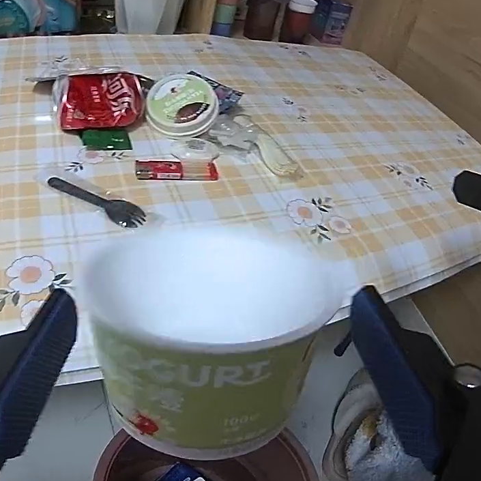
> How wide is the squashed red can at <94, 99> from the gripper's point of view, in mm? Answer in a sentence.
The squashed red can at <94, 99> is roughly 94mm across.
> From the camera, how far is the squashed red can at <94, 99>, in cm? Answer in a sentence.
The camera is separated from the squashed red can at <94, 99> by 46.4cm.
